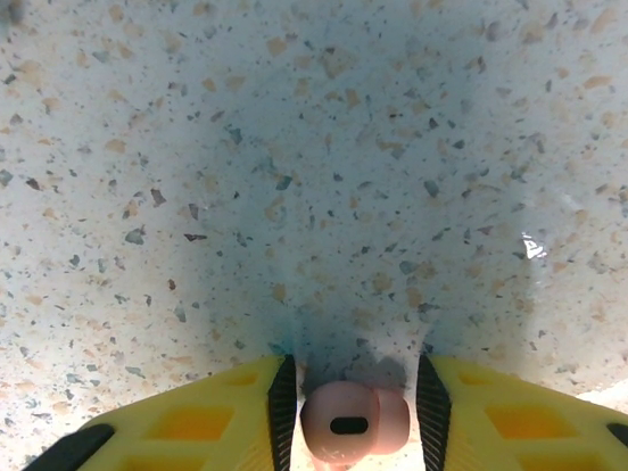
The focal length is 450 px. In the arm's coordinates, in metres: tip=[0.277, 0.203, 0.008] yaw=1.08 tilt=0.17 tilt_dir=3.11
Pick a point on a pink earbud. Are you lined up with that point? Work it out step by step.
Pink earbud: pixel (348, 420)
Where the gripper would land: (356, 379)
Error right in the image ~ -0.001 m
Error up in the image ~ -0.002 m
Image right, in the arm's axes = (cos(yaw), sin(yaw)) = (cos(1.08), sin(1.08)) = (0.471, 0.882)
Image up, in the arm's axes = (-sin(yaw), cos(yaw)) = (-0.882, 0.471)
Move = error right * image right + error up * image up = -0.001 * (0.471, 0.882) + (-0.002) * (-0.882, 0.471) = (0.001, -0.002) m
Goal = tip + move = (0.277, 0.203) + (0.001, -0.002) = (0.278, 0.201) m
Distance to move = sqrt(0.001**2 + (-0.002)**2) = 0.002 m
Lined up (within 0.02 m)? 0.002 < 0.02, so yes
